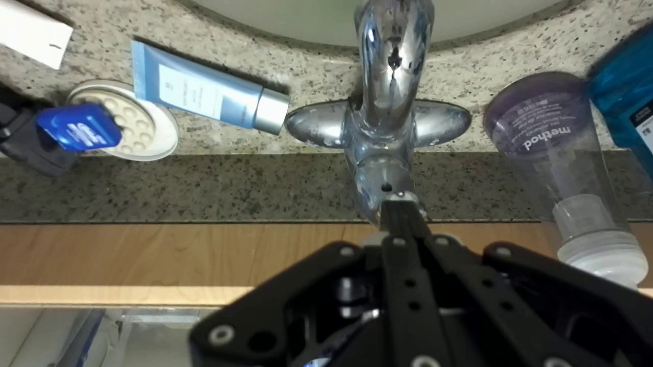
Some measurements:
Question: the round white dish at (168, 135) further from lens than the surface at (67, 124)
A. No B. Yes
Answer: B.

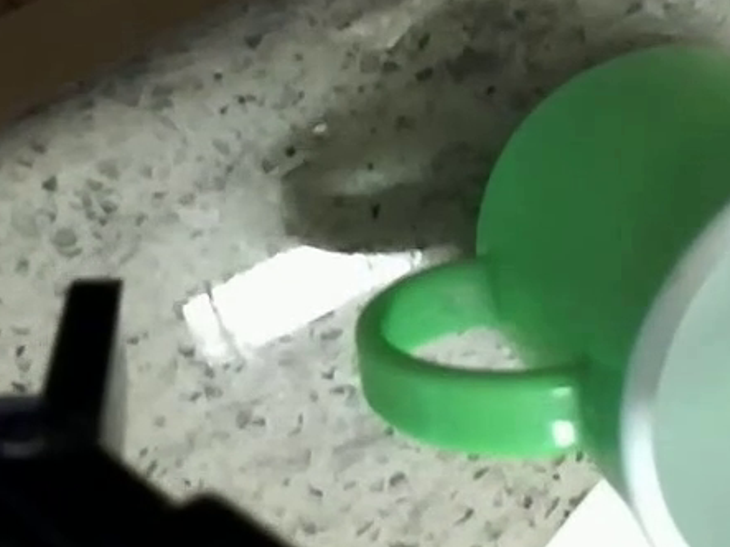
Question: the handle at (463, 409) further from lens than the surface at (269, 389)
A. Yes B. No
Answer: B.

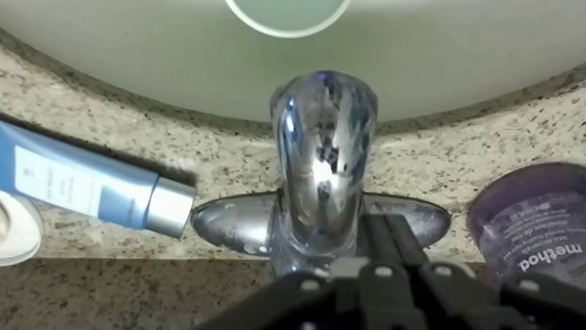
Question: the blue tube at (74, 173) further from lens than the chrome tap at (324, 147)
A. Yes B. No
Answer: A.

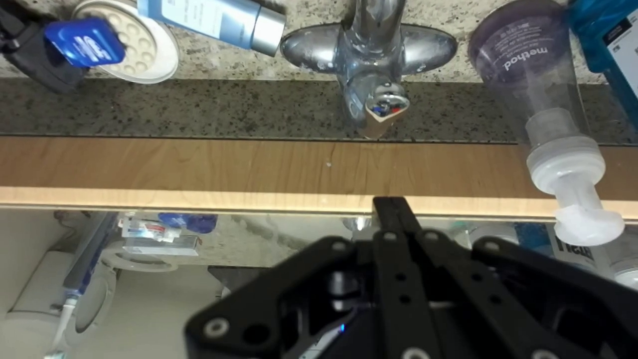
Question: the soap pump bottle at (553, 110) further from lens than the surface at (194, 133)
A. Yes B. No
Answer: B.

